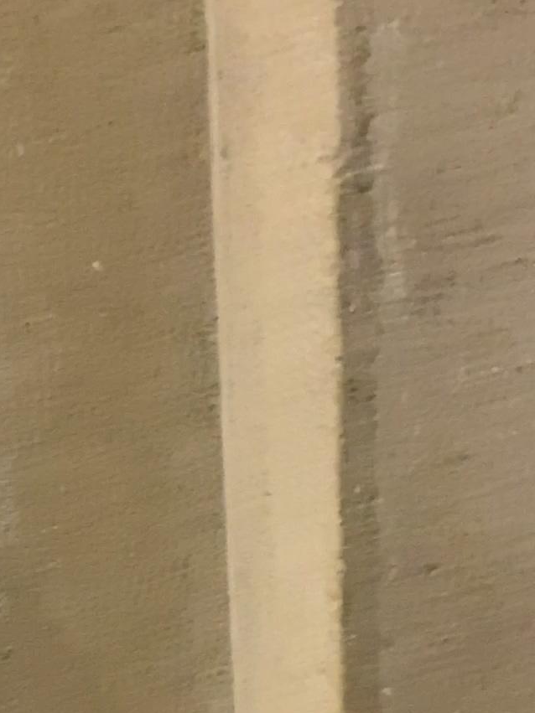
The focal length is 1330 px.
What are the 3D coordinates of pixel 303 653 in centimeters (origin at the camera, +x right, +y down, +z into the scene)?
(2, 18, 79)

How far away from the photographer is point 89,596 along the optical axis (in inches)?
33.7

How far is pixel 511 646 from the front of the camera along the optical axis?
2.50ft

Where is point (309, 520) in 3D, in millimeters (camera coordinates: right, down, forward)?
(24, 94, 761)

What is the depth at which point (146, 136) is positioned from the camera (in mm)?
831

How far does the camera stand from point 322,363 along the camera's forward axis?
2.38 feet

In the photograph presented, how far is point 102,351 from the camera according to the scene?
2.75 ft

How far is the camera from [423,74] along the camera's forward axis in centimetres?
70

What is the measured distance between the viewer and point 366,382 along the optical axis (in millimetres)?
710

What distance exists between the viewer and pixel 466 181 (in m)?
0.72

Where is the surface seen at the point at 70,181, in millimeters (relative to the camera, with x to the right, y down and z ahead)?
(-120, -107, 818)

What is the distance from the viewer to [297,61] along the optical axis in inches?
28.4
